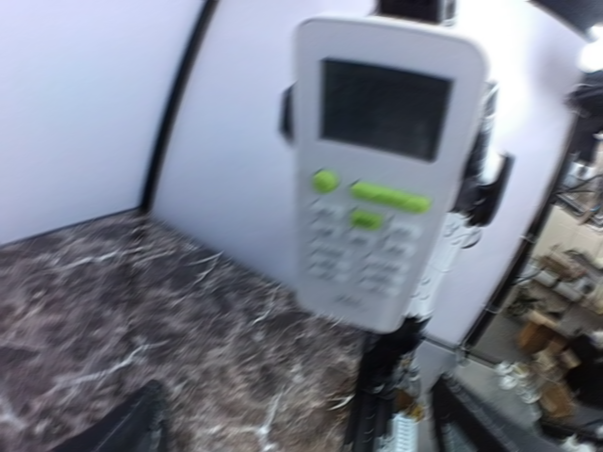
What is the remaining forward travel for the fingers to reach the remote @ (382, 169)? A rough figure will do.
3 cm
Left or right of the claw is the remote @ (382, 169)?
Right
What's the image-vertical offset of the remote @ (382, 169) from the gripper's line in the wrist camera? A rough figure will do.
6 cm up
